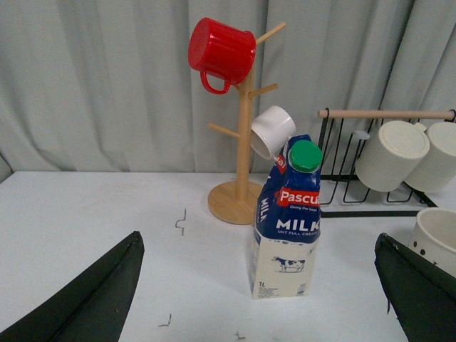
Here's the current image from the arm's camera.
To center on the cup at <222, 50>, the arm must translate left.
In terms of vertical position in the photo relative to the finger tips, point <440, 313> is further down.
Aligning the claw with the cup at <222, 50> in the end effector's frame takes 1 inch left and 1 inch up.
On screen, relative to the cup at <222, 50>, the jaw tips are lower.
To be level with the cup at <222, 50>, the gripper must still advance 12 inches.
